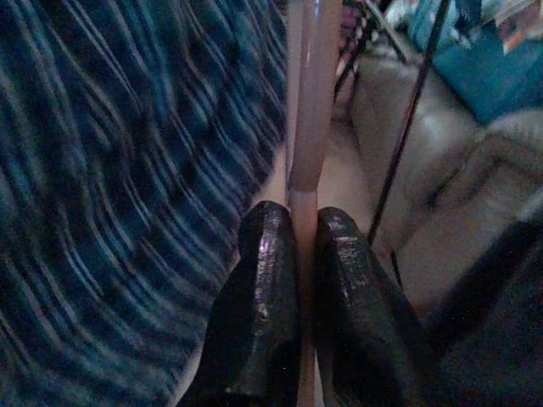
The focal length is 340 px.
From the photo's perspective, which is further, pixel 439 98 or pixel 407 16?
pixel 407 16

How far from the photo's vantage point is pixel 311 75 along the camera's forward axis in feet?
0.254

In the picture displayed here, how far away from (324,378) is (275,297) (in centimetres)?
2.3

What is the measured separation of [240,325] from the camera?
0.188ft

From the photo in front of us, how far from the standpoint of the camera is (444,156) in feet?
2.332

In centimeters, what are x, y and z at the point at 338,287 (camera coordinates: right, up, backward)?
(1.3, -1.6, -6.5)

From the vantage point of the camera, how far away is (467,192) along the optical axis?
691 mm

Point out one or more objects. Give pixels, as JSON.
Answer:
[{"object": "pink hanger", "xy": [309, 93]}]

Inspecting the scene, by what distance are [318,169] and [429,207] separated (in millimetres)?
793

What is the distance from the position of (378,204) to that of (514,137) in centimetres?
29.4

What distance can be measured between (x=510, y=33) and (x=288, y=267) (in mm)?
810

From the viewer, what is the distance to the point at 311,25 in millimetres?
74

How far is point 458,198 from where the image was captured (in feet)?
2.339

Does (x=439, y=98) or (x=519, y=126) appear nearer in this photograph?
(x=519, y=126)

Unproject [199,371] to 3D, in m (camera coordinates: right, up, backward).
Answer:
(-0.012, -0.027, -0.055)

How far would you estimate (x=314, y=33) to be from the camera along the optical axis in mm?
75

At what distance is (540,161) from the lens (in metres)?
0.542
